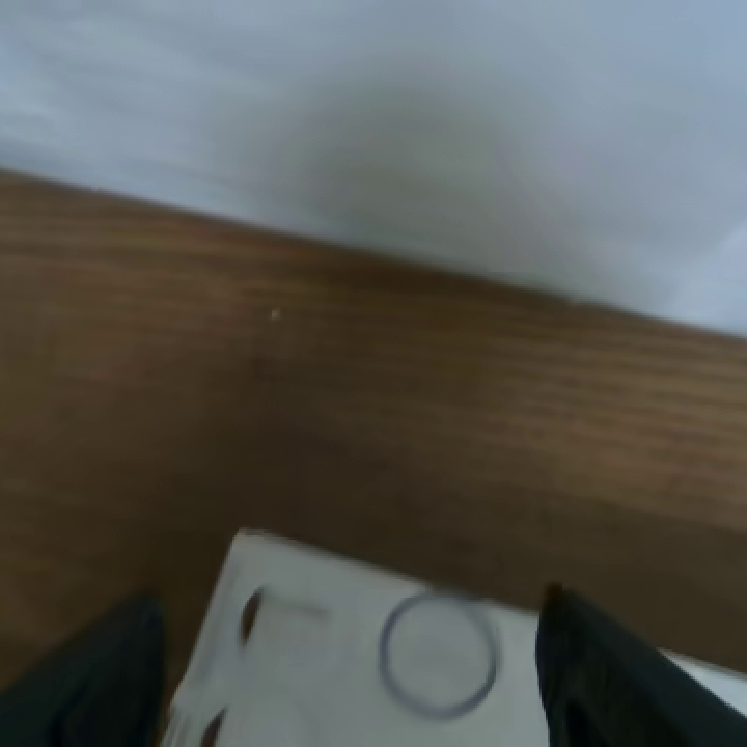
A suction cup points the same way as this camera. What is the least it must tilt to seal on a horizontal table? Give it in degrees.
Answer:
25
